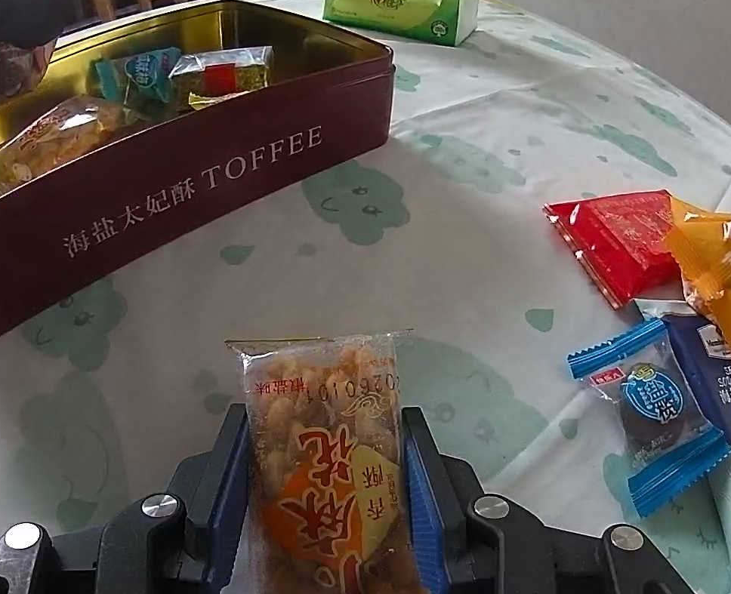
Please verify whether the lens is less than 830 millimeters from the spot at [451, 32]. yes
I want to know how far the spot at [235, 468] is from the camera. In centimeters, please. Its depth is about 9.2 centimeters.
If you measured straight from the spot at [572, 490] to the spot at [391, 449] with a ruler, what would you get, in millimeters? Best guess: 67 millimeters.
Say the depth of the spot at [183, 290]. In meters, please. Maybe 0.164 meters.
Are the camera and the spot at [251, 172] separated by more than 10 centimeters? yes
